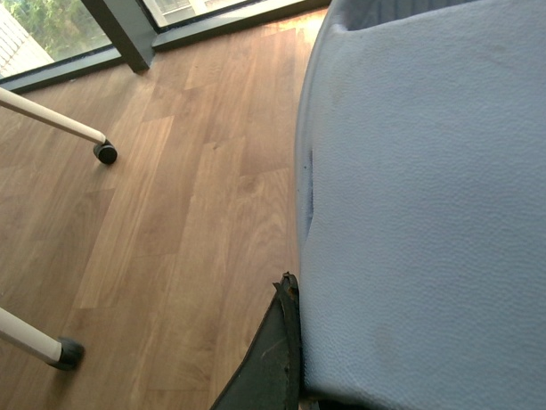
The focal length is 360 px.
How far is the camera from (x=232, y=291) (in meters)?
0.60

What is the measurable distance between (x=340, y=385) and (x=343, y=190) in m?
0.04

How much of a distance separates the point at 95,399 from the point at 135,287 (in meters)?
0.20

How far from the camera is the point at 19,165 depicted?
3.658 ft

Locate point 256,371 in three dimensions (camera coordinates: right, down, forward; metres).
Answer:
(-0.003, 0.030, 0.063)

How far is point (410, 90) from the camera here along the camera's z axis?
0.230 ft

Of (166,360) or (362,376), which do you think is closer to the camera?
(362,376)

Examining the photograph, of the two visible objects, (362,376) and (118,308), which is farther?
(118,308)

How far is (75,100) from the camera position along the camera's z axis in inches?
48.19

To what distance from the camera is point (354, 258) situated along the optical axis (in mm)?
69

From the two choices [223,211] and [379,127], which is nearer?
[379,127]

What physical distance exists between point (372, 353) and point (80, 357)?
27.65 inches

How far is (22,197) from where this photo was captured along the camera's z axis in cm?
99.5

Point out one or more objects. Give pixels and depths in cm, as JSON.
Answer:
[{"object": "pale blue slide sandal", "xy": [431, 196], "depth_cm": 6.4}]

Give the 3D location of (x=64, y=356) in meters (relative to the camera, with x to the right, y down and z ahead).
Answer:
(-0.357, 0.260, 0.596)

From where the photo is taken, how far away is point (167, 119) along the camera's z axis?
972 mm

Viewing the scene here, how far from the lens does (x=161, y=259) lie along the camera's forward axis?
0.70 meters

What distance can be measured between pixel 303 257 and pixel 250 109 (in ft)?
2.73
